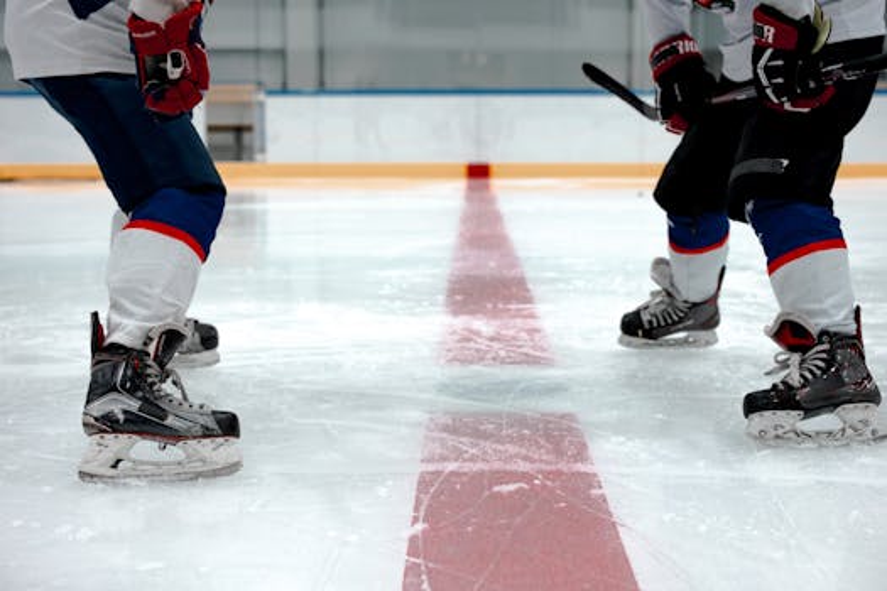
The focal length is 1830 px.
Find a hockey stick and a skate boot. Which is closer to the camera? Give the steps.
Hockey stick: at (620, 92), depth: about 467.6 cm
Skate boot: at (151, 416), depth: about 350.3 cm
Depths: 350.3 < 467.6
Closer to the camera: skate boot
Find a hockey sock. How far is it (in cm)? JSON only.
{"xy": [806, 262], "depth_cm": 381.1}
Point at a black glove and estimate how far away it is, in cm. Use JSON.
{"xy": [680, 81], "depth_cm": 448.6}
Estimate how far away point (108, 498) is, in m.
3.35
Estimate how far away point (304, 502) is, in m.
3.31
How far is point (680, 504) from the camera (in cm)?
329.8
